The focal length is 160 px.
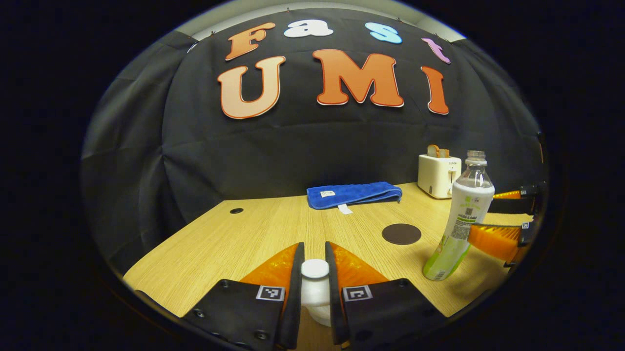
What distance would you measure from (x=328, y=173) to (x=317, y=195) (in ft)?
0.374

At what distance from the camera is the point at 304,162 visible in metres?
0.618

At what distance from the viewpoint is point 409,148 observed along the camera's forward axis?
1.803ft

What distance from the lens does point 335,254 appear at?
0.395 feet

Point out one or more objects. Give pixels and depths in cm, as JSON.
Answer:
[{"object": "light wood-grain bench", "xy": [254, 234], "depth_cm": 37.5}, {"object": "lid", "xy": [315, 287], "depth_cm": 8.2}, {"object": "folded blue towel", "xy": [354, 194], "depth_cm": 56.0}]

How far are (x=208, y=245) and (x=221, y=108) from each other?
1.936 feet

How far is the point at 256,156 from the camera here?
602 mm

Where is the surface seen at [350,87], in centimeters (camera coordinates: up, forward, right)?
(39.4, 49.0, 14.0)

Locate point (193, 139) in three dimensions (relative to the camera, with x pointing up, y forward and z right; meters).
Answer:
(0.198, 0.527, -0.540)

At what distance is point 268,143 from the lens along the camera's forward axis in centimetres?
58.6

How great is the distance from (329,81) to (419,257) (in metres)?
0.672

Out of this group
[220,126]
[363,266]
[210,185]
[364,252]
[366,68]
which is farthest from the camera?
[210,185]

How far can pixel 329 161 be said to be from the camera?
615 millimetres

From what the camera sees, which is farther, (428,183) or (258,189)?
(258,189)

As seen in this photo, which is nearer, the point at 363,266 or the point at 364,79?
the point at 363,266

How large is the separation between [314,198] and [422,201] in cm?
40.3

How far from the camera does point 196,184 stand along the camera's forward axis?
581 mm

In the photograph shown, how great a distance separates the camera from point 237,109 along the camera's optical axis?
53.0 cm
